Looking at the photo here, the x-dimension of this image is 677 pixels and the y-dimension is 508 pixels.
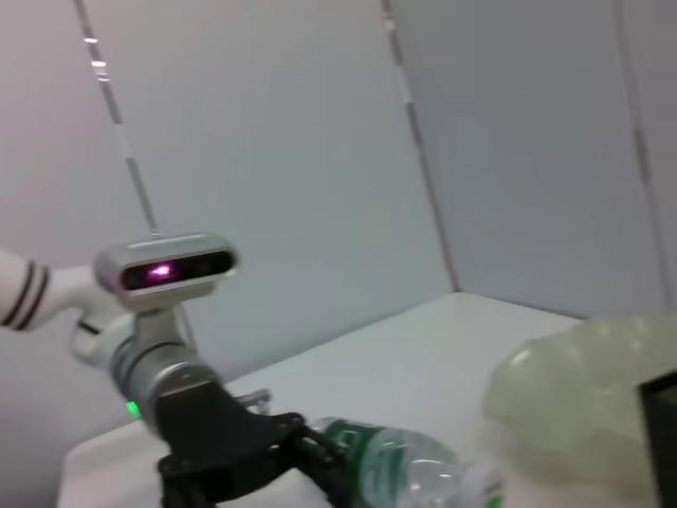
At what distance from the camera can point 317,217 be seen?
0.930m

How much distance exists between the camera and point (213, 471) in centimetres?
39.7

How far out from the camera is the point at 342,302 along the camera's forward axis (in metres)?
0.958

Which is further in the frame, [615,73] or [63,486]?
[63,486]

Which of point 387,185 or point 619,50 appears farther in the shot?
point 387,185

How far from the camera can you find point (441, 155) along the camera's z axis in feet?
3.023

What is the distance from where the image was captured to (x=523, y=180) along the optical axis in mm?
774

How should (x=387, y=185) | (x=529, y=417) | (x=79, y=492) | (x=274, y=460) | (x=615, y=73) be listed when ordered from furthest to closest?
(x=387, y=185)
(x=79, y=492)
(x=615, y=73)
(x=529, y=417)
(x=274, y=460)

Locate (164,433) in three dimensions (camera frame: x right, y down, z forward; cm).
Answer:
(-11.8, 11.6, 42.0)

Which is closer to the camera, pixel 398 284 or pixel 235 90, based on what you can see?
pixel 235 90

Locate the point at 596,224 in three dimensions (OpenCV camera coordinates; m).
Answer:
(0.268, -0.032, 0.690)

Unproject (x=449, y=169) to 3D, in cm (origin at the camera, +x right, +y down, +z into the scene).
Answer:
(14.8, -12.2, 91.7)

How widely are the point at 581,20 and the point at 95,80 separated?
1.893ft

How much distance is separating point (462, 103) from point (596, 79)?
8.99 inches

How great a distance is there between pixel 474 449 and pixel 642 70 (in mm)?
364

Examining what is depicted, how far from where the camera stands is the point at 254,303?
0.918 m

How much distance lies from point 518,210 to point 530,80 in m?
0.165

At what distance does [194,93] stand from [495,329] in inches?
19.63

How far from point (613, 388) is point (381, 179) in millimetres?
486

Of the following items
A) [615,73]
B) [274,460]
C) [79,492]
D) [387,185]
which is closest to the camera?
[274,460]

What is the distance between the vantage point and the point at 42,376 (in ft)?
2.740

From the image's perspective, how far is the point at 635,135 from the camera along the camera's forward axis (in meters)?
0.605

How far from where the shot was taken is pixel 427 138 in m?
0.939
